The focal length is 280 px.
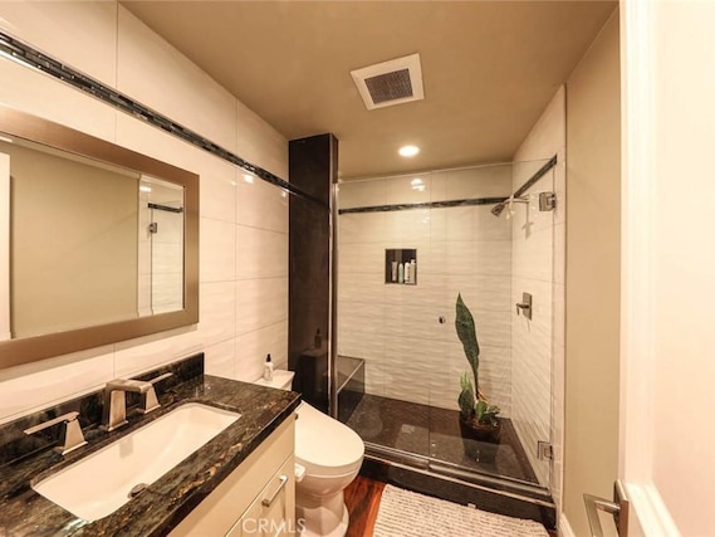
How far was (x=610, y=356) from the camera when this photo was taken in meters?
1.10

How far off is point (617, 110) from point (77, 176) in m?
1.81

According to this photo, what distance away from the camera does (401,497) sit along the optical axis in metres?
1.72

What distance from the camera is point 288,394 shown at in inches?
43.3

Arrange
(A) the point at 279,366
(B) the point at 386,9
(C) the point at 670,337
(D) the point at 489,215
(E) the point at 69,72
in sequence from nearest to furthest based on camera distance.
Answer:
1. (C) the point at 670,337
2. (E) the point at 69,72
3. (B) the point at 386,9
4. (A) the point at 279,366
5. (D) the point at 489,215

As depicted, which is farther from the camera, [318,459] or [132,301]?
[318,459]

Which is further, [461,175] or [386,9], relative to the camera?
[461,175]

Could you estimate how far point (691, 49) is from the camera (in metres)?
0.40

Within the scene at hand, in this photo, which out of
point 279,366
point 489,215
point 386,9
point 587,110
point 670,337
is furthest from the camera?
point 489,215

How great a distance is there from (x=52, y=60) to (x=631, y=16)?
1390 mm

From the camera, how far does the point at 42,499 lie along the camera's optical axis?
1.90 feet

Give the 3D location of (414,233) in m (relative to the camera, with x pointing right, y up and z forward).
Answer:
(0.48, 0.31, 2.53)

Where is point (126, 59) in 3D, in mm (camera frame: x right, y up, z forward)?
(-838, 752, 972)

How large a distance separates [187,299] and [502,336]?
2.21m

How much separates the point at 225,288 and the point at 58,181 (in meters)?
0.75

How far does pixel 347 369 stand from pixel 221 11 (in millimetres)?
2356

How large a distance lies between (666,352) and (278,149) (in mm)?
1976

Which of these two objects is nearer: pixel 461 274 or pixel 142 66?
pixel 142 66

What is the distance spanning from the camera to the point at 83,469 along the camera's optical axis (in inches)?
28.0

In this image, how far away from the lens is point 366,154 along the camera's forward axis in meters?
2.29

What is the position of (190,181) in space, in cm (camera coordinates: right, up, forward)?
(-73, 38, 119)

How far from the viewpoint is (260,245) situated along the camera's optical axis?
5.55ft

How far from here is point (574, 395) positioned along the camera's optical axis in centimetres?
138
